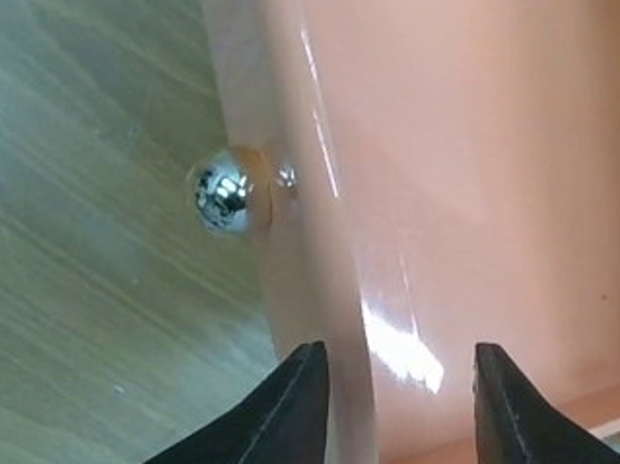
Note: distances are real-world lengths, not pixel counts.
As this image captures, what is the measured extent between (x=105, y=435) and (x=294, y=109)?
0.272 m

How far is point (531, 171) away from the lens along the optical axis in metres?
0.241

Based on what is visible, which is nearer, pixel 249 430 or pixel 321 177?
pixel 249 430

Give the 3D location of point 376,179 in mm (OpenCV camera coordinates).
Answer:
(20, -15, 225)

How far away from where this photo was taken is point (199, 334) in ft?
1.296

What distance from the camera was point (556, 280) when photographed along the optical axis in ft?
0.799

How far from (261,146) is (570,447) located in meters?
0.119

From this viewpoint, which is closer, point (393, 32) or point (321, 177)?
point (321, 177)

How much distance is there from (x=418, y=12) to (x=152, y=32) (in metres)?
0.196

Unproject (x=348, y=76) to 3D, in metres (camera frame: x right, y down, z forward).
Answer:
(0.012, -0.045, 0.223)

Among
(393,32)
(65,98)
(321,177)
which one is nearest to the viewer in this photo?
(321,177)

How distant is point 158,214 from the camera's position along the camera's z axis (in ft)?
1.281

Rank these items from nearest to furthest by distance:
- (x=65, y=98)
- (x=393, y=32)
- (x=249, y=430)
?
(x=249, y=430) → (x=393, y=32) → (x=65, y=98)

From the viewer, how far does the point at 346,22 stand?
22.3cm

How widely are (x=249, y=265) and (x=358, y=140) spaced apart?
189mm

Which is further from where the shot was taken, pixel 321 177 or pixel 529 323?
pixel 529 323

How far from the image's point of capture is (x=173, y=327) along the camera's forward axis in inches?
15.42

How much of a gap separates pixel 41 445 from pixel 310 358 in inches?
11.04

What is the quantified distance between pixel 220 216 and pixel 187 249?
20.6 cm

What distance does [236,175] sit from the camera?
0.621 ft

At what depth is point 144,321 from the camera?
1.273ft

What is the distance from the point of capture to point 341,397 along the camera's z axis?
0.539ft

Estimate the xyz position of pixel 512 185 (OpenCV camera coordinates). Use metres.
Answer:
(0.065, -0.015, 0.239)
